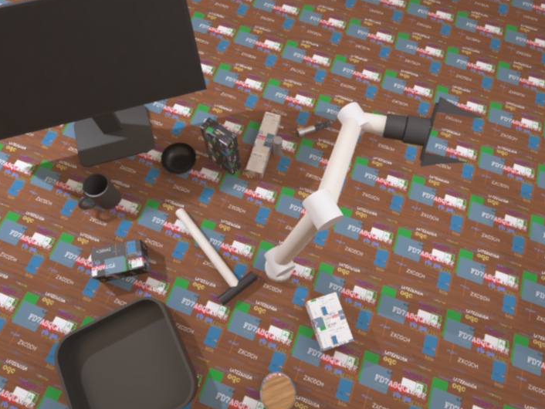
- What is the depth value of the mug at x=96, y=188 (centimetres)?
- 109.5 cm.
- distance point x=110, y=167 and the mug at x=96, y=188
I need it in centimetres.
- 8.9 cm.
- depth check: the jar at x=278, y=393 vs point x=170, y=79, which is farther
- Point x=170, y=79.
- I'd like the distance from the camera to point x=368, y=82. I need it in centimetres.
- 127.2 cm.
